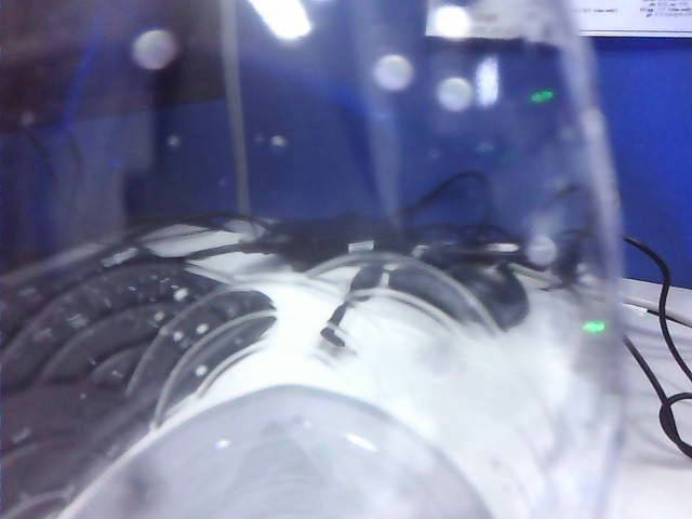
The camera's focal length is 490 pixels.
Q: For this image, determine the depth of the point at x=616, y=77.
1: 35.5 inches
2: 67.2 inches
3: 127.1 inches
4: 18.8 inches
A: 4
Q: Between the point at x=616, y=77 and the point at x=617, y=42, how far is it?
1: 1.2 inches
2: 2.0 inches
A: 1
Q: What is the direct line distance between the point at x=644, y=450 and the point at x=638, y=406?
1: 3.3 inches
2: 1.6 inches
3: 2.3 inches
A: 2
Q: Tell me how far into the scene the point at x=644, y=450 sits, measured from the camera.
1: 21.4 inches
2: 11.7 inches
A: 2
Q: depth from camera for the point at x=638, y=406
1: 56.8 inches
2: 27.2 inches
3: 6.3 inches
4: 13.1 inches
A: 4
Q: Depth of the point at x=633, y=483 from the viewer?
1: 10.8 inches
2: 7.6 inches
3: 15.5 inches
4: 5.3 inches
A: 1
